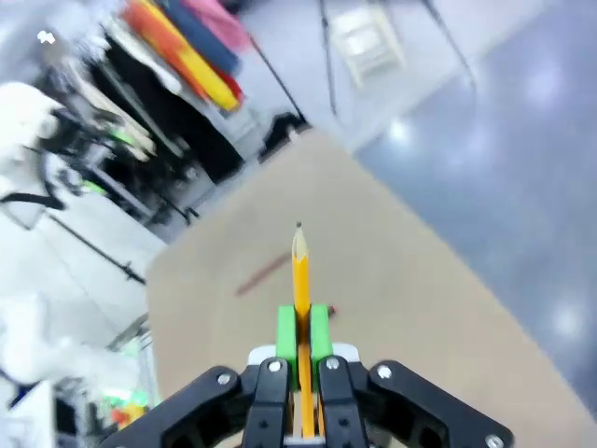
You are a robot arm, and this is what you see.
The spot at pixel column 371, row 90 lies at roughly 2.4 metres from the camera.
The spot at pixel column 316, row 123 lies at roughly 2.5 metres from the camera.
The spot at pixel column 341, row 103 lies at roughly 2.5 metres from the camera.
